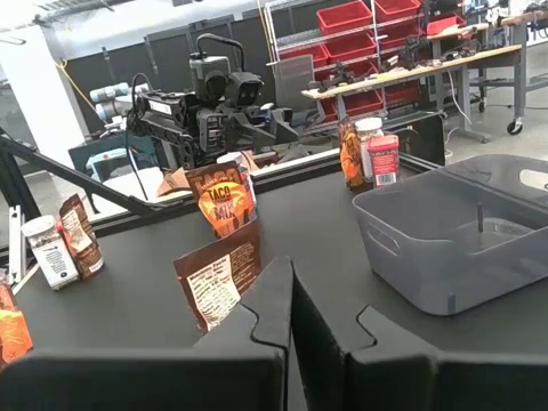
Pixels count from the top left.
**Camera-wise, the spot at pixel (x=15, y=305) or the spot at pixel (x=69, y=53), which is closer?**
spot at pixel (x=15, y=305)

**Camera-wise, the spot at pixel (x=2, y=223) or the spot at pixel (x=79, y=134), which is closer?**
spot at pixel (x=2, y=223)

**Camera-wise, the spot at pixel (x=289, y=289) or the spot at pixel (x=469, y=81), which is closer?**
spot at pixel (x=289, y=289)

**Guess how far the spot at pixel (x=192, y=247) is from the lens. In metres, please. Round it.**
0.6

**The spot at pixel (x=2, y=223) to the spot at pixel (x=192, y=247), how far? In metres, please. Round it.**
3.7

